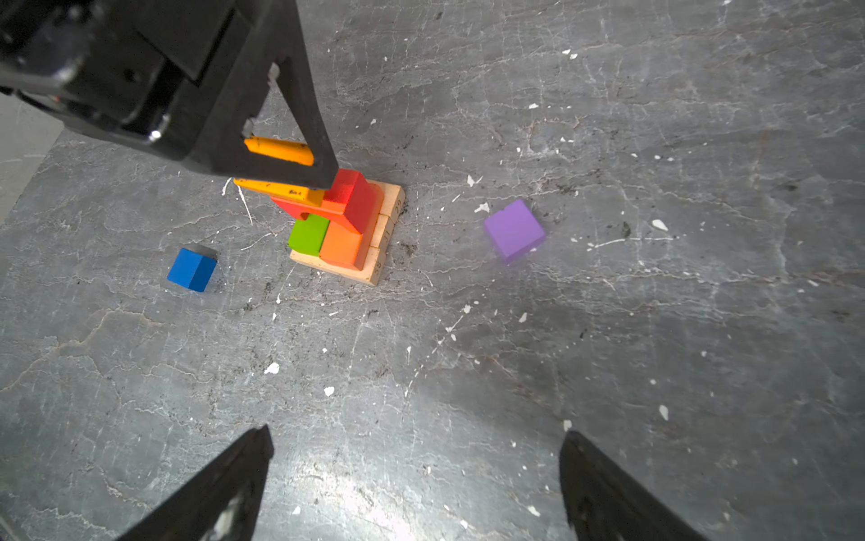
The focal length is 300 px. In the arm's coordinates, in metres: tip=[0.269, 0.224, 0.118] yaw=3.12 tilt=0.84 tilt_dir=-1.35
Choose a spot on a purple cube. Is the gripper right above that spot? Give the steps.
Purple cube: pixel (515, 231)
Where the gripper would land: (455, 414)
Gap right in the picture ≈ 0.048 m
Gap up in the picture ≈ 0.105 m
Picture right, in the arm's axes = (cos(yaw), sin(yaw)) = (cos(3.12), sin(3.12)) = (-1.000, 0.022)
Picture up, in the arm's axes = (-sin(yaw), cos(yaw)) = (-0.022, -1.000)
Move = gap right × picture right + gap up × picture up = 0.048 × (-1.000, 0.022) + 0.105 × (-0.022, -1.000) = (-0.050, -0.104) m
Goal = tip + move = (0.269, 0.224) + (-0.050, -0.104) = (0.219, 0.120) m
Distance to move = √((-0.050)² + (-0.104)²) = 0.115 m
Lined up (within 0.02 m)? 0.115 ≥ 0.02, so no
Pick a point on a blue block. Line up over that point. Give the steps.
Blue block: pixel (193, 267)
Where the gripper would land: (455, 414)
Gap right in the picture ≈ -0.220 m
Gap up in the picture ≈ 0.109 m
Picture right, in the arm's axes = (cos(yaw), sin(yaw)) = (cos(3.12), sin(3.12)) = (-1.000, 0.022)
Picture up, in the arm's axes = (-sin(yaw), cos(yaw)) = (-0.022, -1.000)
Move = gap right × picture right + gap up × picture up = -0.220 × (-1.000, 0.022) + 0.109 × (-0.022, -1.000) = (0.218, -0.114) m
Goal = tip + move = (0.269, 0.224) + (0.218, -0.114) = (0.487, 0.110) m
Distance to move = √(0.218² + (-0.114)²) = 0.246 m
Lined up to begin with (within 0.02 m)? 0.246 ≥ 0.02, so no
